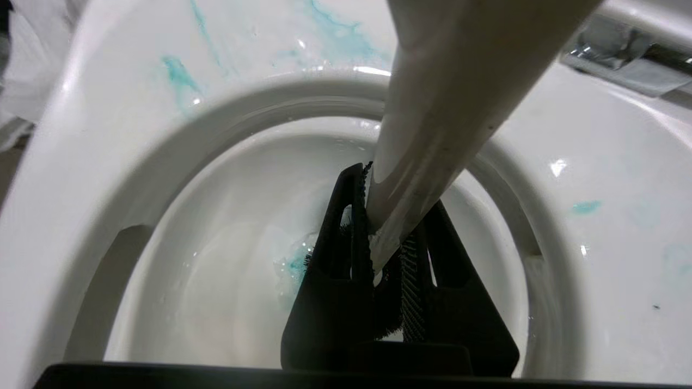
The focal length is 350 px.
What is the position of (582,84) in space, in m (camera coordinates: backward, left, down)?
(-0.184, -0.127, -0.059)

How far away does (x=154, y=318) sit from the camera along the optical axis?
0.863 feet

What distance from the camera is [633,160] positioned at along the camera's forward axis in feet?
0.599

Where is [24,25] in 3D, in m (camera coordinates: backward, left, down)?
(-0.346, 0.318, -0.167)

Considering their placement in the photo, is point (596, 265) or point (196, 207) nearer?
point (596, 265)

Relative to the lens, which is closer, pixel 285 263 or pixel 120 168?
pixel 120 168

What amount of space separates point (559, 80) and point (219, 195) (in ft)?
0.784

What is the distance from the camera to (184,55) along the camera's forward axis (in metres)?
0.195

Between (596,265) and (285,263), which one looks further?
(285,263)

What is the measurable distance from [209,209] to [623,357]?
11.07 inches

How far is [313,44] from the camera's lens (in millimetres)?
191

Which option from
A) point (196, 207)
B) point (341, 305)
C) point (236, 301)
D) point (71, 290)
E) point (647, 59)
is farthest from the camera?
point (236, 301)

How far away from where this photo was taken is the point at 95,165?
7.59 inches

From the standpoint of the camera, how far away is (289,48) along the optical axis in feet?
0.629

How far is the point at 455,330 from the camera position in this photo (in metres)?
0.073

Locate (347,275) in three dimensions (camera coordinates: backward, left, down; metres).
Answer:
(-0.090, 0.000, 0.021)

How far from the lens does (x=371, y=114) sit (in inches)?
9.34

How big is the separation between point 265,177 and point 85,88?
13.0 cm

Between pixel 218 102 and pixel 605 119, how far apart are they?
0.692ft

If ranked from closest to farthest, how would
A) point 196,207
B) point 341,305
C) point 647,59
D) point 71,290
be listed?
point 341,305
point 647,59
point 71,290
point 196,207

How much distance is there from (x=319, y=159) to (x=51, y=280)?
0.612ft

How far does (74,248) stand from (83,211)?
0.069ft

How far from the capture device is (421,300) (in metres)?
0.079
